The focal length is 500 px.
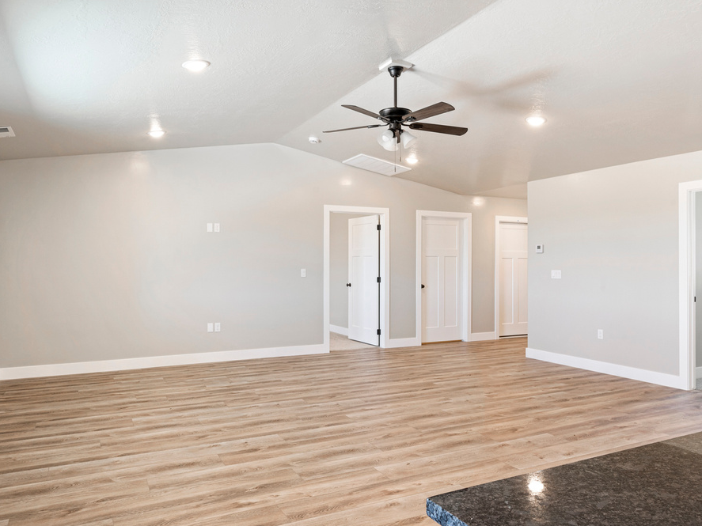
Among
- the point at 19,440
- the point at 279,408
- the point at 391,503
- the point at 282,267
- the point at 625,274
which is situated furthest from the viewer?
the point at 282,267

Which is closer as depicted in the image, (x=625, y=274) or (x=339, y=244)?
(x=625, y=274)

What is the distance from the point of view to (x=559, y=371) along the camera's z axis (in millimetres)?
6298

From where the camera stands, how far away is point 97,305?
246 inches

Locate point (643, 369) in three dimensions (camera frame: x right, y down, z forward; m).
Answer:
(3.33, 1.22, 5.79)

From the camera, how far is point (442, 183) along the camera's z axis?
314 inches

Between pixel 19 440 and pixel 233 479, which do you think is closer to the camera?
pixel 233 479

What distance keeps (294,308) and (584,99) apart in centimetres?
461

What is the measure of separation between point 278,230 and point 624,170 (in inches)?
176

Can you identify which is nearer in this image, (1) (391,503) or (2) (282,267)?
(1) (391,503)

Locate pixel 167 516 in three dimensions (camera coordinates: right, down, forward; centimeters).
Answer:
(-96, 132, 262)

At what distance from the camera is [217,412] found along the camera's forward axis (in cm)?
450

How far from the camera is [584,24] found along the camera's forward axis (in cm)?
307

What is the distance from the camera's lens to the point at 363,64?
3969 millimetres

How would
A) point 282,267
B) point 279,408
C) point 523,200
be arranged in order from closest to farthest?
point 279,408 → point 282,267 → point 523,200

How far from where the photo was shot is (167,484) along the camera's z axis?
3.01 m

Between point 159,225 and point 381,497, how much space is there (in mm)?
4929

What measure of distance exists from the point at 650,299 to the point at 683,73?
2.96m

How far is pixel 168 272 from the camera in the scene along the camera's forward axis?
6601 millimetres

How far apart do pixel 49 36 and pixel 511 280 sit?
808cm

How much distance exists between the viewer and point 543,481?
99 cm

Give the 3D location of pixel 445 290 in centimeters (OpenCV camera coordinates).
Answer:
(159, 47, 857)

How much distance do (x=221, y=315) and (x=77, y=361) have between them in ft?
5.96
